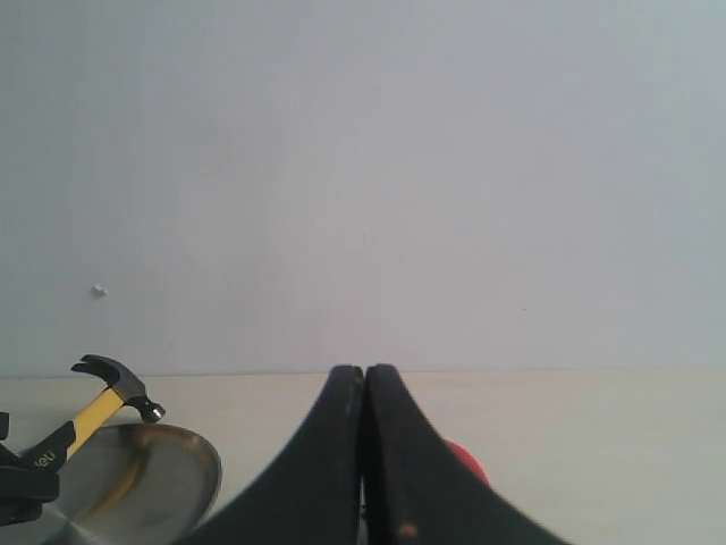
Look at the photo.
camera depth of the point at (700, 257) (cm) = 62.3
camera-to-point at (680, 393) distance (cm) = 61.6
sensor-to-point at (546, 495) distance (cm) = 47.4
